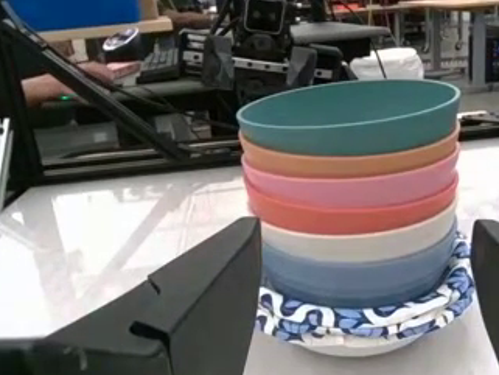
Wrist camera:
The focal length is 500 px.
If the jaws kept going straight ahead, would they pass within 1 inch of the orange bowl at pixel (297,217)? Nope.
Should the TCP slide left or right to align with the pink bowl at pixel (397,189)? Right.
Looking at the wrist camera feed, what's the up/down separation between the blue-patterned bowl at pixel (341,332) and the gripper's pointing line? Down 5.9 inches.
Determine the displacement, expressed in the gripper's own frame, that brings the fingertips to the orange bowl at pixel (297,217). Left 0.8 inches; down 3.1 inches; forward 6.5 inches.
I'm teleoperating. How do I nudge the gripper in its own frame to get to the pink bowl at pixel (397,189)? Right 1.4 inches; down 2.4 inches; forward 6.4 inches.
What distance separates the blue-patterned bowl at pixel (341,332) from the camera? 11.9 inches.
